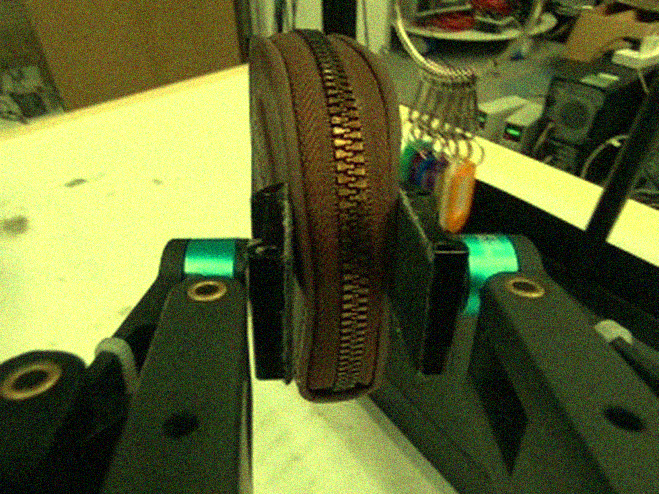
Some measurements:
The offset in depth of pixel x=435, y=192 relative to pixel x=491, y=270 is 7.5 inches.
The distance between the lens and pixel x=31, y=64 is 68.9 inches.
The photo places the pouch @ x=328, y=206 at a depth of 3.8 inches.
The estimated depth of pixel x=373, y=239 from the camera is 3.9 inches.
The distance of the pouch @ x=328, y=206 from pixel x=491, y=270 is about 1.4 inches.
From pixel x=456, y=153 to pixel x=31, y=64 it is 82.1 inches.
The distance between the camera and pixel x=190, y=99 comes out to 20.2 inches.
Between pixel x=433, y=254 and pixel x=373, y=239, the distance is 0.8 inches.
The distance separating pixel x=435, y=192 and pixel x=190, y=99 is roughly 14.0 inches.
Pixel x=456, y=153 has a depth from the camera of 10.5 inches.
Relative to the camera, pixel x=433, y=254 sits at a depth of 3.2 inches.
